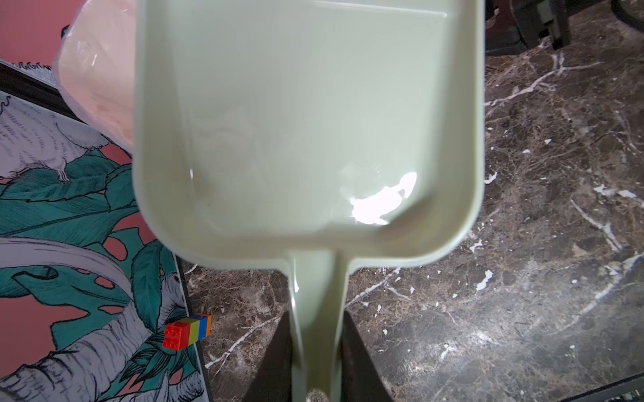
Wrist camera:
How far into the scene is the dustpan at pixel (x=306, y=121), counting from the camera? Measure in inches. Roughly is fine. That's 3 inches.
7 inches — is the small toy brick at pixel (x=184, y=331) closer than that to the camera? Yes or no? no
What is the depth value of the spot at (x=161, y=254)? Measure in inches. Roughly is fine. 20 inches from the camera.
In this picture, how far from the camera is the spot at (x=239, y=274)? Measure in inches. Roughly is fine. 17 inches.
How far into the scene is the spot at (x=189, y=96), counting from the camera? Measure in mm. Close to 85 millimeters.
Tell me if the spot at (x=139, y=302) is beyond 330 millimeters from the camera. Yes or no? yes
